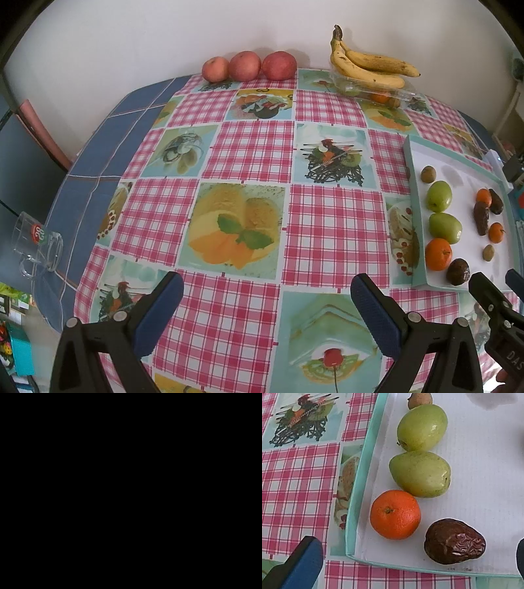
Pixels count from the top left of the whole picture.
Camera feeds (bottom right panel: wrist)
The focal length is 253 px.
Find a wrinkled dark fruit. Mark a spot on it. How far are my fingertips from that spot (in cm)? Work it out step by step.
Where the fingertips would meet: at (420, 538), depth ≈ 12.9 cm
Wrinkled dark fruit: at (454, 547), depth ≈ 17.4 cm
Ahead = object depth − fingertip depth = 17.4 − 12.9 = 4.5 cm
Right of the fingertips ≈ 2.5 cm
Down from the fingertips ≈ 1.9 cm
Straight-line distance = √(ahead² + right² + down²) = √(4.5² + 2.5² + 1.9²) = 5.5 cm
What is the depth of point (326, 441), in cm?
27.1
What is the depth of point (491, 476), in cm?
22.6
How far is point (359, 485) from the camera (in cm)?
21.0
